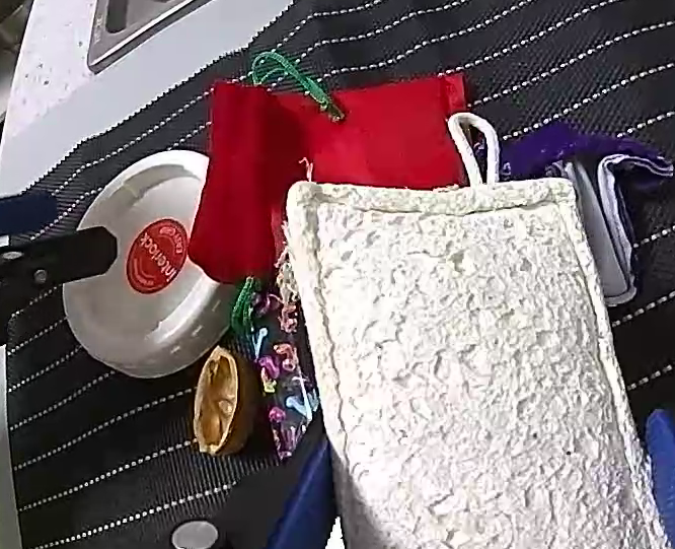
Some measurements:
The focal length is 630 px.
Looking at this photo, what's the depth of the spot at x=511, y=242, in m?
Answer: 0.12 m.
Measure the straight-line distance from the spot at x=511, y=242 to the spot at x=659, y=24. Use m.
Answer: 0.16 m.
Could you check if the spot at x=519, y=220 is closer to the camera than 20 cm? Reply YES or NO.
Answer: YES.
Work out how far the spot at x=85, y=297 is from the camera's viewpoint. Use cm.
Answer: 26 cm.
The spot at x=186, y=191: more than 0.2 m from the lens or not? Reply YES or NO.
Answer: YES.
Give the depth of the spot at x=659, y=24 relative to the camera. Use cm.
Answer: 21 cm.
